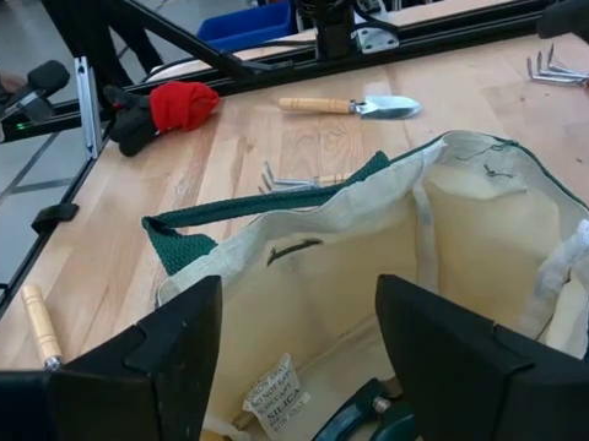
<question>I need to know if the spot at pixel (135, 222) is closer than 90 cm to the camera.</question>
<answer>yep</answer>
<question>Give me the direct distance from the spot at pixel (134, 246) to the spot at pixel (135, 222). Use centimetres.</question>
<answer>4.1 cm</answer>
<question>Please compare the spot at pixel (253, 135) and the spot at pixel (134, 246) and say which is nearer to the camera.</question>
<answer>the spot at pixel (134, 246)</answer>
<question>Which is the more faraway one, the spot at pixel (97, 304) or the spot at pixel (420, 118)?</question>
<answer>the spot at pixel (420, 118)</answer>
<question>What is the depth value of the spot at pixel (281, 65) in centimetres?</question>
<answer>59.2 cm</answer>
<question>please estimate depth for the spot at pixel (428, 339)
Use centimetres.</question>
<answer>8.1 cm</answer>
